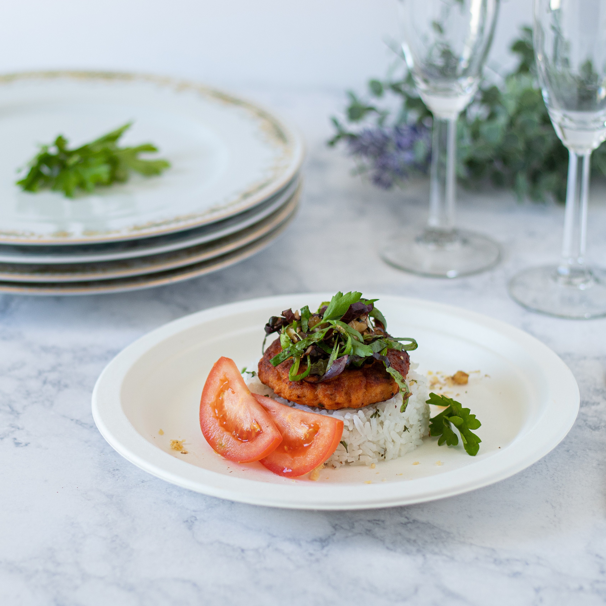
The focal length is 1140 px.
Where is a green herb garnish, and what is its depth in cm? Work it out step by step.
Location: (336, 340)
Edge pixels: (266, 334), (416, 346)
Apparent size = sqrt((416 - 266)^2 + (346 - 334)^2) = 150 px
Actual size: about 7.1 cm
Depth = focal length * actual size / apparent size = 1140 * 7.1 / 150 = 54.0 cm
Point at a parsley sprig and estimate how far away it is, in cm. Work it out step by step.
Location: (88, 165)
Edge pixels: (17, 182), (167, 161)
Apparent size = sqrt((167 - 17)^2 + (182 - 161)^2) = 151 px
Actual size: about 10.3 cm
Depth = focal length * actual size / apparent size = 1140 * 10.3 / 151 = 77.8 cm
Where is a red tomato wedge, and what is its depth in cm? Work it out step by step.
Location: (235, 417)
Edge pixels: (212, 368), (257, 459)
Apparent size = sqrt((257 - 212)^2 + (459 - 368)^2) = 102 px
Actual size: about 4.8 cm
Depth = focal length * actual size / apparent size = 1140 * 4.8 / 102 = 53.6 cm
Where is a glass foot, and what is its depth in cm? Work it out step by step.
Location: (441, 252)
Edge pixels: (380, 252), (499, 254)
Apparent size = sqrt((499 - 380)^2 + (254 - 252)^2) = 119 px
Actual size: about 8.1 cm
Depth = focal length * actual size / apparent size = 1140 * 8.1 / 119 = 77.6 cm
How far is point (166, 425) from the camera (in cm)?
56.6
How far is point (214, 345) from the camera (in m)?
0.62
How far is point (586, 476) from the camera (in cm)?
53.3
